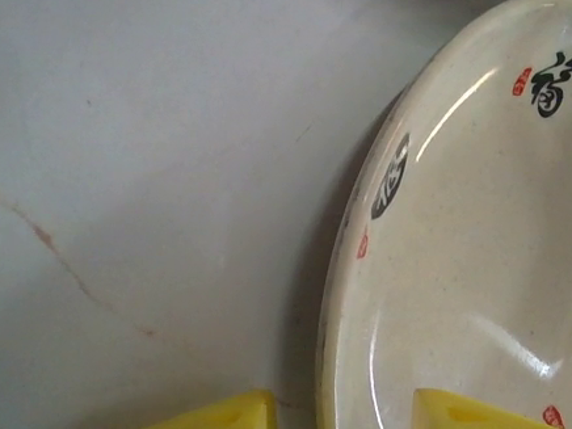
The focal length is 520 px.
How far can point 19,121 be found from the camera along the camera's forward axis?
73mm

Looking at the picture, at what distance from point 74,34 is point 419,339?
0.097 m

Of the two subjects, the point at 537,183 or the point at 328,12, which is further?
the point at 537,183

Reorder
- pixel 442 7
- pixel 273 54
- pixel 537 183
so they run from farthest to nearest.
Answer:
1. pixel 537 183
2. pixel 442 7
3. pixel 273 54

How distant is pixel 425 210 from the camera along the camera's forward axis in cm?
11.9

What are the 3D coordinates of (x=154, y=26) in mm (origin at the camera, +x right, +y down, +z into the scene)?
(-20, -29, 81)

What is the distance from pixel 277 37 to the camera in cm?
9.3

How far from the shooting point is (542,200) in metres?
0.145

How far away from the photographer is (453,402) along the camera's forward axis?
81 mm

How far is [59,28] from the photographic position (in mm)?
75

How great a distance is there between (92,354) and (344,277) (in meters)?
0.043

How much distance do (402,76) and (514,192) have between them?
0.169ft

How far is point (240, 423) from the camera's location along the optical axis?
7.8 centimetres

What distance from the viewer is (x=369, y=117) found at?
107mm

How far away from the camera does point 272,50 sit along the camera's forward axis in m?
0.093

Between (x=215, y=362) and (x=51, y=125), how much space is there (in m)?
0.048

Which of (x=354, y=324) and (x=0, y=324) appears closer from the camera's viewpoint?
(x=0, y=324)

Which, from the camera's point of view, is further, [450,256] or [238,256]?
[450,256]

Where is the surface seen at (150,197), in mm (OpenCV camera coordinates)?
(-21, -3, 85)

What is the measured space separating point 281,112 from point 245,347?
0.044 meters

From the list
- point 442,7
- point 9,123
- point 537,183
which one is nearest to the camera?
point 9,123

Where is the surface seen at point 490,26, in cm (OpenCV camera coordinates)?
(4.2, -3.9, 10.3)

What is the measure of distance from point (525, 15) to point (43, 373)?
117mm
